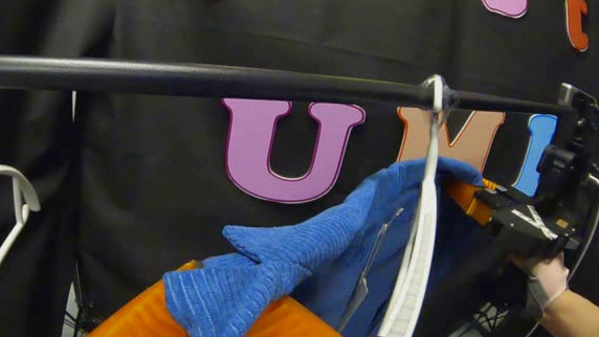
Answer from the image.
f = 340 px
> Is it the case that the point at [231, 328] lies farther from the camera than the point at [171, 134]? (Y/N)
N
> Is it the case that the point at [204, 135] lies farther from the camera than the point at [1, 206]? (Y/N)
Y
> Where along the depth axis is the point at [92, 201], counting from the camera?
approximately 703 millimetres
> What's the depth to the point at [449, 0]?
approximately 660 millimetres
> Checking: how far is the point at [92, 201] from the point at [449, 0]?
approximately 1041 millimetres
> For this image, is the point at [151, 197] less than 500 millimetres away from the camera? (Y/N)
N
